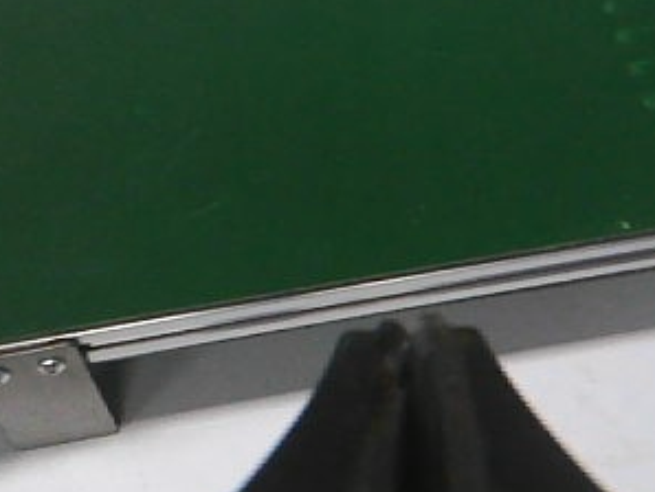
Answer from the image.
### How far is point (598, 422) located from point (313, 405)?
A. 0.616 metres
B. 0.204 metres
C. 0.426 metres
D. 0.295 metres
D

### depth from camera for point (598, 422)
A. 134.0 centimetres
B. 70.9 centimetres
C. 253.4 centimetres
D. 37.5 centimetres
D

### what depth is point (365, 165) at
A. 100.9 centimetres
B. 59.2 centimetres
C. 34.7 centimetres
C

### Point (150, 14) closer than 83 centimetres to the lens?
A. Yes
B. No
A

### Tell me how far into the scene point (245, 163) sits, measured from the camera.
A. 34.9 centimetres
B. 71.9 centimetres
A

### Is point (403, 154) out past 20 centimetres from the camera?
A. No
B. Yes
B

